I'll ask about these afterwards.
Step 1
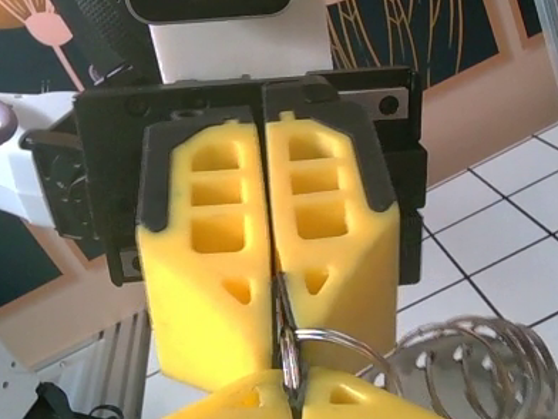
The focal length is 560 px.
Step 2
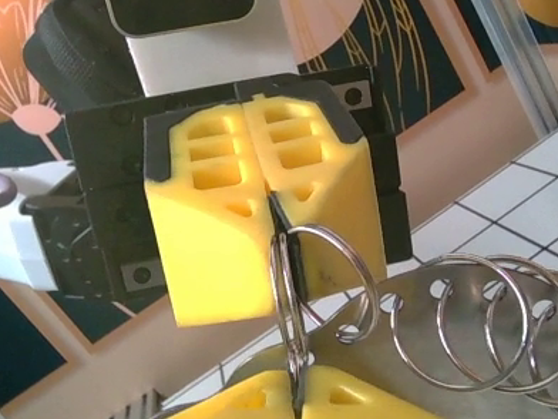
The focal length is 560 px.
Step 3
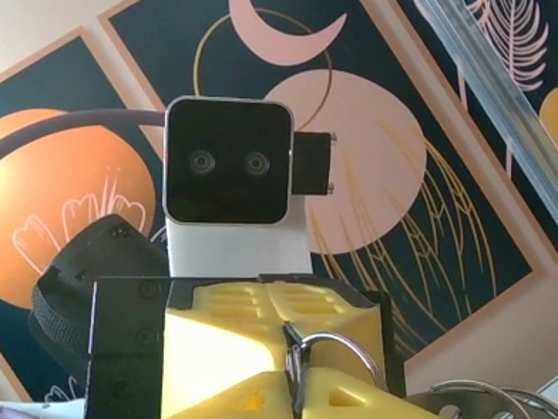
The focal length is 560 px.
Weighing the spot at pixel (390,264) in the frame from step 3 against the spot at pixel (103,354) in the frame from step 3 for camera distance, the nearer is the spot at pixel (103,354) in the frame from step 3.
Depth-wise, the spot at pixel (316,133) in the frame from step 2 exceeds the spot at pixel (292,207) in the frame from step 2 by 3 cm.
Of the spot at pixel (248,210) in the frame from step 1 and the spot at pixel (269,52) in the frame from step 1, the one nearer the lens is the spot at pixel (248,210) in the frame from step 1.
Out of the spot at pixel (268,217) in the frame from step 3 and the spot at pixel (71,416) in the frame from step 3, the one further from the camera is the spot at pixel (71,416) in the frame from step 3.
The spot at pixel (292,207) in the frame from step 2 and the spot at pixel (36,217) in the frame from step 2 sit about 21 cm from each other.
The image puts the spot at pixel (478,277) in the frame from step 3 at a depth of 78 cm.
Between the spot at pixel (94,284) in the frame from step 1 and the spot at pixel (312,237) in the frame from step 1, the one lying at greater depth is the spot at pixel (94,284) in the frame from step 1.
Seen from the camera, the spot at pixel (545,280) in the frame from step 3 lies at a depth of 79 cm.
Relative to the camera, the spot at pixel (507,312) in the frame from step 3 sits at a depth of 79 cm.
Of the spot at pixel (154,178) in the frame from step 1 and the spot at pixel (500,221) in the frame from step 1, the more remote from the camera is the spot at pixel (500,221) in the frame from step 1.
